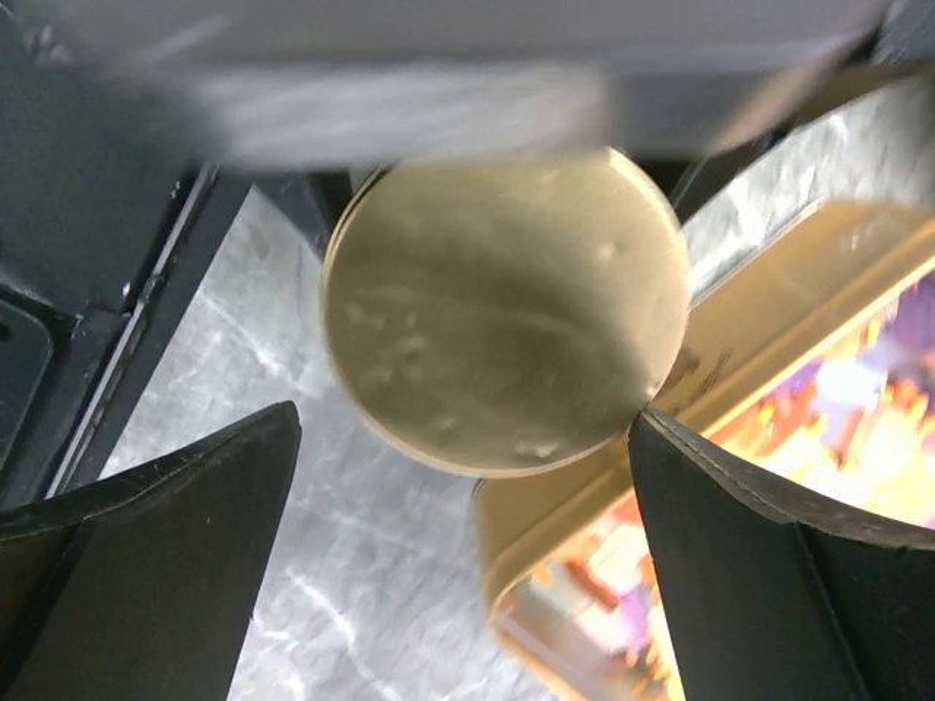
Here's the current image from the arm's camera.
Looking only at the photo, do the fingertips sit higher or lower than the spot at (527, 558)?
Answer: The fingertips are higher in the photo.
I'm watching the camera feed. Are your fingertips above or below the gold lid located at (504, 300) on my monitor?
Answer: The fingertips appear below the gold lid located at (504, 300) in the photo.
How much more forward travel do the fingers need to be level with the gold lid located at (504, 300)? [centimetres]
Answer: The gold lid located at (504, 300): 0.5 centimetres.
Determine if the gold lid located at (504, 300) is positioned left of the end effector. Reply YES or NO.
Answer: NO
